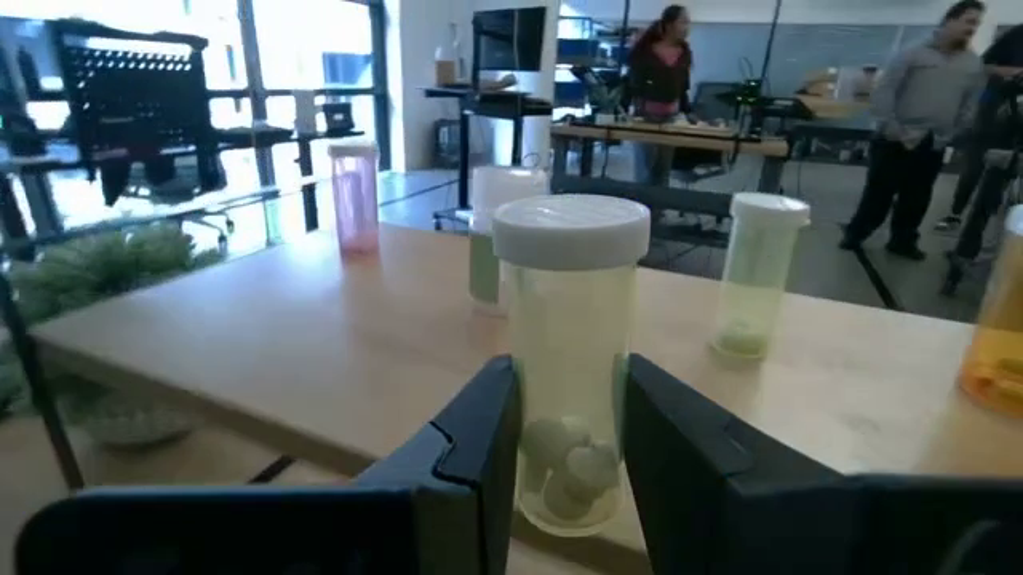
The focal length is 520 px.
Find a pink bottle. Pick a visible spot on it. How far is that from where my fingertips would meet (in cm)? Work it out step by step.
Where the fingertips would meet: at (573, 377), depth ≈ 10.9 cm
Pink bottle: at (354, 157), depth ≈ 27.8 cm
Ahead = object depth - fingertip depth = 27.8 - 10.9 = 16.9 cm
Right of the fingertips ≈ -10.1 cm
Down from the fingertips ≈ -8.9 cm
Distance = √(ahead² + right² + down²) = √(16.9² + (-10.1)² + (-8.9)²) = 21.6 cm
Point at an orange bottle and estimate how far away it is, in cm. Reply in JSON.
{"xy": [993, 366], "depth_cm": 18.2}
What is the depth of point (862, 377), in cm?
19.6
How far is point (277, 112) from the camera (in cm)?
385.2
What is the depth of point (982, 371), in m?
0.185
